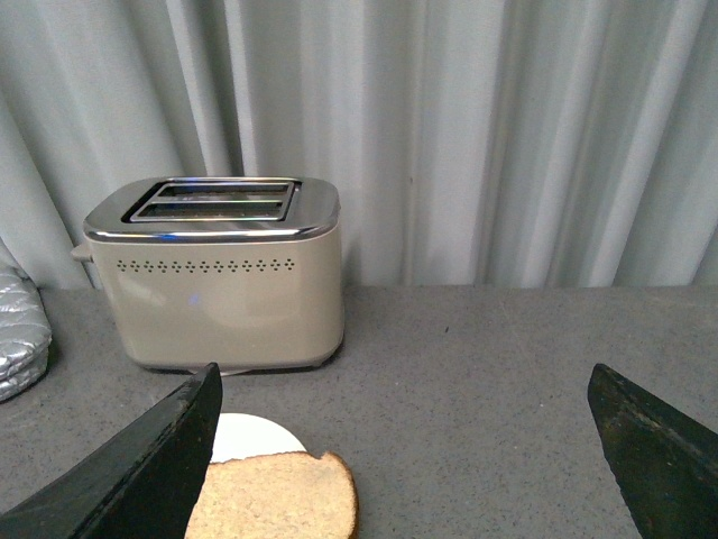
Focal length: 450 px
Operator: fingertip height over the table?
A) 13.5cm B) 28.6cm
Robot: B) 28.6cm
